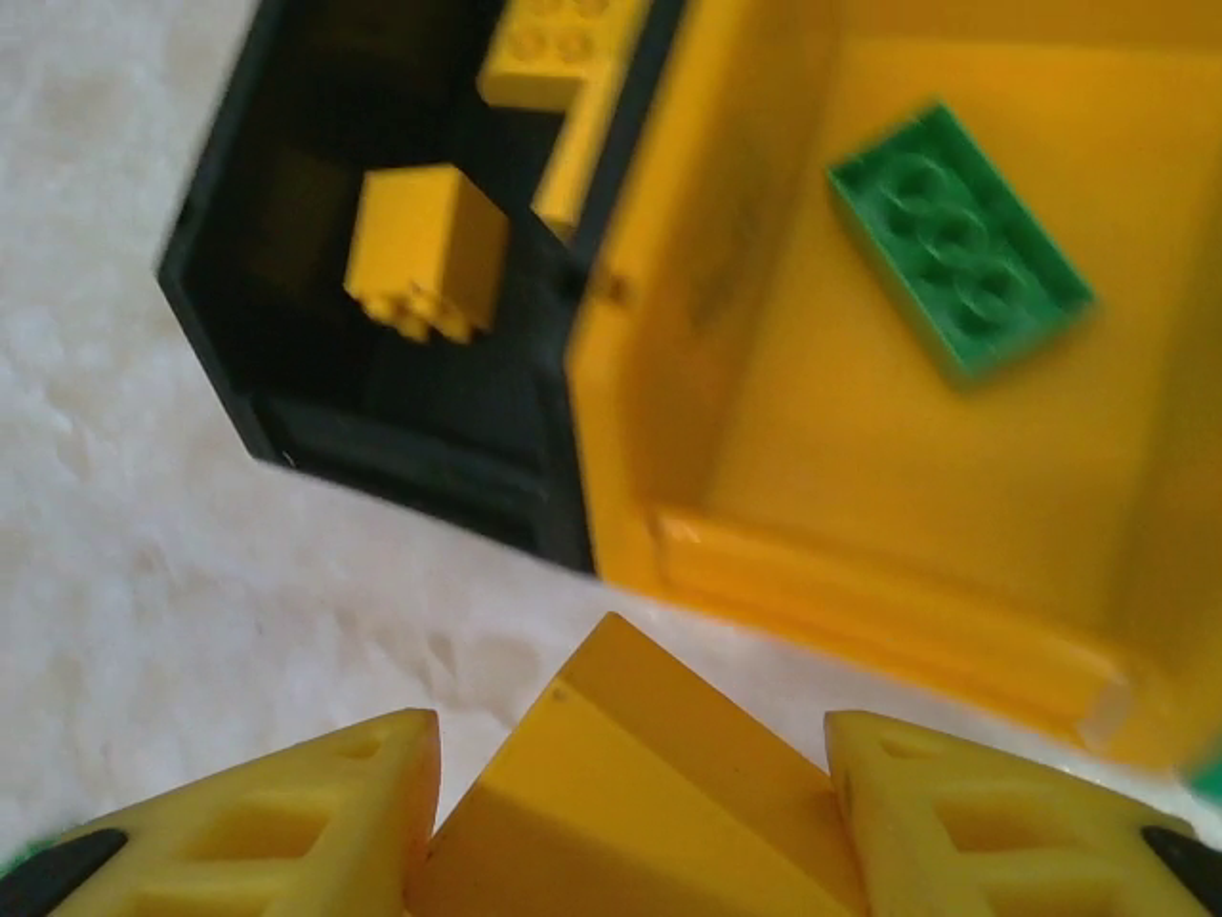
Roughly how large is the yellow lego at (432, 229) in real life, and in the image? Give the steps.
True span ≈ 5.3 cm
Edge pixels: (412, 337), (445, 164)
Span in pixels = √((445 − 412)² + (337 − 164)²) = 176 px
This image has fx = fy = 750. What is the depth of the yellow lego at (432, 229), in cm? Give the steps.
Distance = focal length × true span ÷ span in pixels = 750 × 5.3 ÷ 176 = 22.6 cm
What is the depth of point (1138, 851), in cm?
6.0
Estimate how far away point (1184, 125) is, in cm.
18.0
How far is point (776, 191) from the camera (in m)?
0.19
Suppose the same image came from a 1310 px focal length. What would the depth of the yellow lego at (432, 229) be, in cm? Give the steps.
Distance = focal length × true span ÷ span in pixels = 1310 × 5.3 ÷ 176 = 39.4 cm
